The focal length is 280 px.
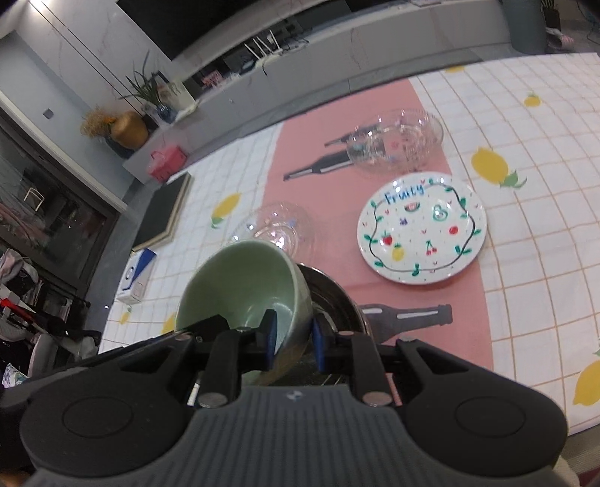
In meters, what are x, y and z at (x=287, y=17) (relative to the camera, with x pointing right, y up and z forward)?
(-0.051, 1.444, 1.275)

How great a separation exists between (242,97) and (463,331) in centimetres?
178.6

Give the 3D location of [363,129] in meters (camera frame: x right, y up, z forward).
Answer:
(0.111, 0.199, 0.417)

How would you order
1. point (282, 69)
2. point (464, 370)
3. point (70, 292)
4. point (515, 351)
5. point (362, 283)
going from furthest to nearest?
point (70, 292), point (282, 69), point (362, 283), point (515, 351), point (464, 370)

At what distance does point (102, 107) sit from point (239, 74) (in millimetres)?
1402

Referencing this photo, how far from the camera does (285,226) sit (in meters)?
0.393

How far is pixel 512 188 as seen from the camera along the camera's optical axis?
242 millimetres

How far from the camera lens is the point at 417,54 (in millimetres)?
1178

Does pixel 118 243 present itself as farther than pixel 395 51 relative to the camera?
Yes

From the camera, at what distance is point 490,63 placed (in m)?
0.354

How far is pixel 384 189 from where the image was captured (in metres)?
0.324

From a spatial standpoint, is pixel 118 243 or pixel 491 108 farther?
pixel 118 243

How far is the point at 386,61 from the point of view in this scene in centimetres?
126.2

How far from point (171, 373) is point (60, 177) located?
2809 mm

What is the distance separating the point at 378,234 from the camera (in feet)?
0.990

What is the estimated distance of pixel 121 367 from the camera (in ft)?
0.210

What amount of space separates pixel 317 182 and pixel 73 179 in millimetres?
2611
